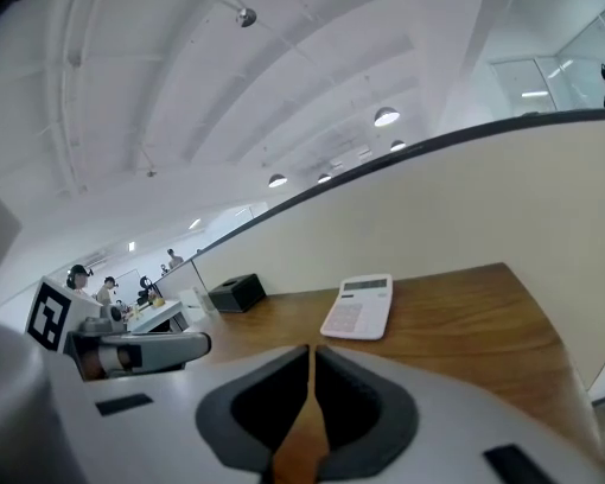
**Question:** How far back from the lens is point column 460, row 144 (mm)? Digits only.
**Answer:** 237

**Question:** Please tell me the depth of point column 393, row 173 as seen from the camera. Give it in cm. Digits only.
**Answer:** 32.4

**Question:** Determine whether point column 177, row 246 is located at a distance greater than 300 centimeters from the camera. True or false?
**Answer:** true

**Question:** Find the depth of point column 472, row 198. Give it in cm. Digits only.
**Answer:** 25.1

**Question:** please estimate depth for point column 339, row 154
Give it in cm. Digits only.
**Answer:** 528.0

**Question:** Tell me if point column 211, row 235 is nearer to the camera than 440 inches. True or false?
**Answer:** true

